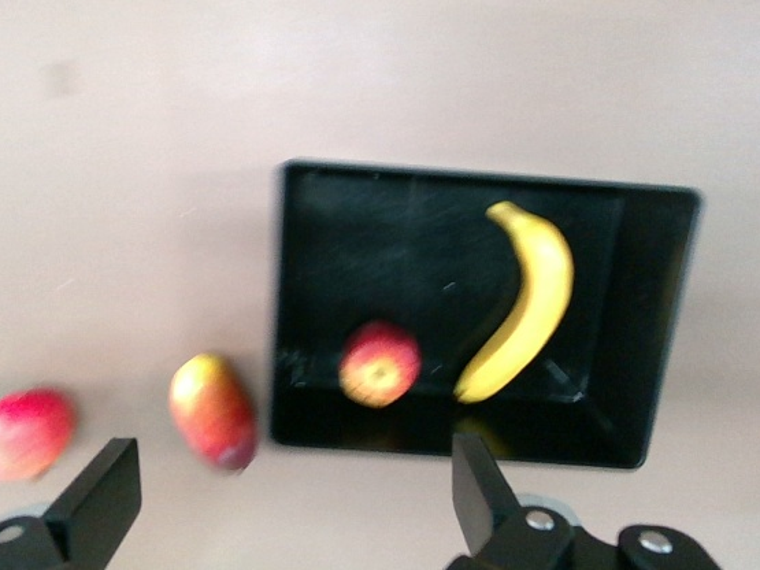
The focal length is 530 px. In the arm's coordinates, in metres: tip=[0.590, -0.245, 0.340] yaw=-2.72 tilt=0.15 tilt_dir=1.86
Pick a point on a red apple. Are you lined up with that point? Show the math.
Red apple: at (22, 433)
Going straight down, the gripper lands at: (328, 226)
Error right in the picture ≈ -0.280 m
Error up in the picture ≈ -0.174 m
Picture right, in the arm's axes = (cos(yaw), sin(yaw)) = (cos(-2.72), sin(-2.72)) = (-0.912, -0.409)
Picture up, in the arm's axes = (-sin(yaw), cos(yaw)) = (0.409, -0.912)
Move = error right × picture right + error up × picture up = -0.280 × (-0.912, -0.409) + (-0.174) × (0.409, -0.912) = (0.184, 0.273) m
Target = tip + move = (0.590, -0.245) + (0.184, 0.273) = (0.774, 0.028) m
Distance to move = √(0.184² + 0.273²) = 0.329 m
Lined up (within 0.02 m)? 0.329 ≥ 0.02, so no
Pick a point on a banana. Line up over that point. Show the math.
Banana: at (540, 244)
Going straight down, the gripper lands at: (328, 226)
Error right in the picture ≈ 0.185 m
Error up in the picture ≈ -0.011 m
Picture right, in the arm's axes = (cos(yaw), sin(yaw)) = (cos(-2.72), sin(-2.72)) = (-0.912, -0.409)
Picture up, in the arm's axes = (-sin(yaw), cos(yaw)) = (0.409, -0.912)
Move = error right × picture right + error up × picture up = 0.185 × (-0.912, -0.409) + (-0.011) × (0.409, -0.912) = (-0.173, -0.066) m
Target = tip + move = (0.590, -0.245) + (-0.173, -0.066) = (0.417, -0.311) m
Distance to move = √((-0.173)² + (-0.066)²) = 0.185 m
Lined up before the move (within 0.02 m)? 0.185 ≥ 0.02, so no
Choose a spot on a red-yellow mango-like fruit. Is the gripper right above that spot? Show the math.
Red-yellow mango-like fruit: at (211, 409)
Going straight down, the gripper lands at: (328, 226)
Error right in the picture ≈ -0.110 m
Error up in the picture ≈ -0.160 m
Picture right, in the arm's axes = (cos(yaw), sin(yaw)) = (cos(-2.72), sin(-2.72)) = (-0.912, -0.409)
Picture up, in the arm's axes = (-sin(yaw), cos(yaw)) = (0.409, -0.912)
Move = error right × picture right + error up × picture up = -0.110 × (-0.912, -0.409) + (-0.160) × (0.409, -0.912) = (0.035, 0.191) m
Target = tip + move = (0.590, -0.245) + (0.035, 0.191) = (0.625, -0.054) m
Distance to move = √(0.035² + 0.191²) = 0.194 m
Lined up (within 0.02 m)? 0.194 ≥ 0.02, so no
